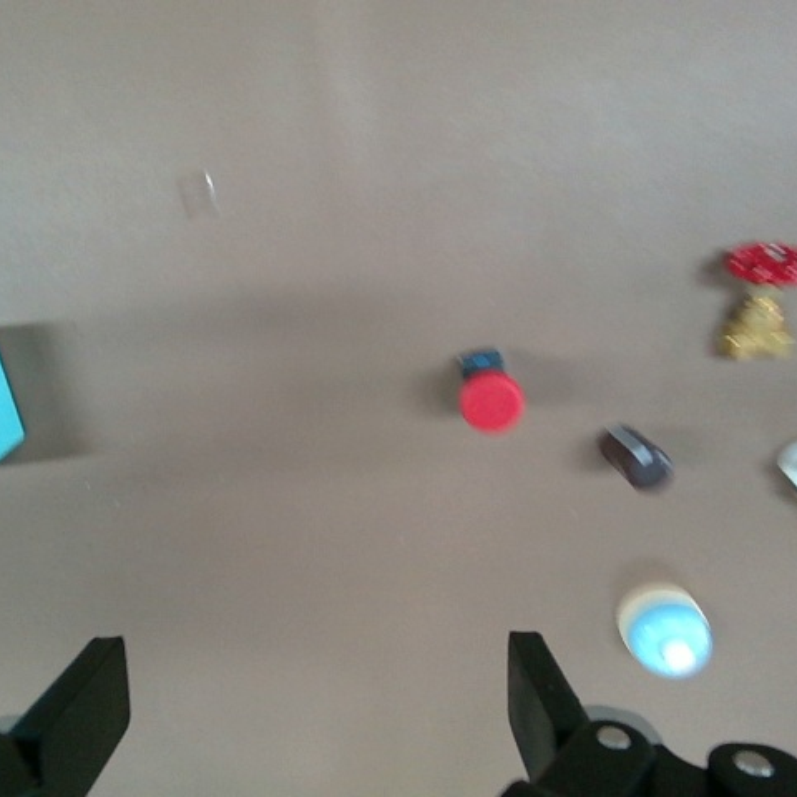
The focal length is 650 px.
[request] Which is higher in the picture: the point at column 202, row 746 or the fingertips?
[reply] The fingertips are higher in the picture.
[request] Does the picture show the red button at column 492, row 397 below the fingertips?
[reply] No.
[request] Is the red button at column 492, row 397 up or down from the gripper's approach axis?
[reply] In the end effector's frame, the vertical direction toward the red button at column 492, row 397 is up.
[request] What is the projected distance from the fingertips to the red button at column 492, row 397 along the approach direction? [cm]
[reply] That'd be 23.6 centimeters.
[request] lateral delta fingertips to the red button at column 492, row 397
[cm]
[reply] Roughly 9.0 centimeters right for the red button at column 492, row 397.
